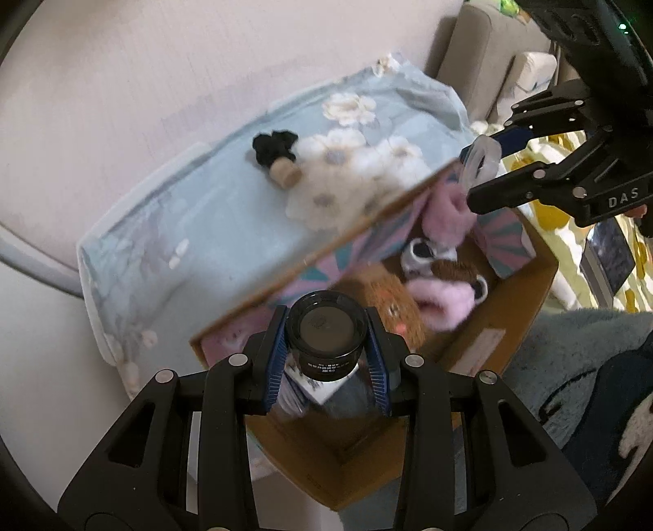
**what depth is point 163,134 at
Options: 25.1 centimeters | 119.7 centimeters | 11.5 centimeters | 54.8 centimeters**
25.1 centimeters

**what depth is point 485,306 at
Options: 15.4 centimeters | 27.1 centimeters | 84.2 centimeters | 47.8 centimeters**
27.1 centimeters

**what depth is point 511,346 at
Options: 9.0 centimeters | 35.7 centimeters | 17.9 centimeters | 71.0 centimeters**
17.9 centimeters

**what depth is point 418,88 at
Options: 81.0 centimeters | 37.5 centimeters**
37.5 centimeters

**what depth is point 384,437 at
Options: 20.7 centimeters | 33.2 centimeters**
20.7 centimeters

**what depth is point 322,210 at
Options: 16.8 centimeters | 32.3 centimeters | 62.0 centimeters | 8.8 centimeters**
32.3 centimeters

